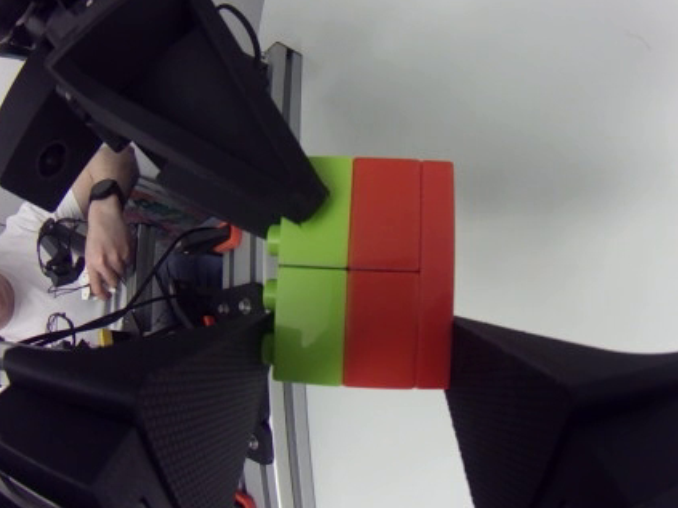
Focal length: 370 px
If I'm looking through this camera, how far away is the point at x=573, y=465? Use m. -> 0.045
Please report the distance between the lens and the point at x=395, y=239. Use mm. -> 112
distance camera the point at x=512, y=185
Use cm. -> 19.9
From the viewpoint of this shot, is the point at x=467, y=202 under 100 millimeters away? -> No
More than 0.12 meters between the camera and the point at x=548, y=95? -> Yes
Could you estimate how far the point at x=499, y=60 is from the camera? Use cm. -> 21.0
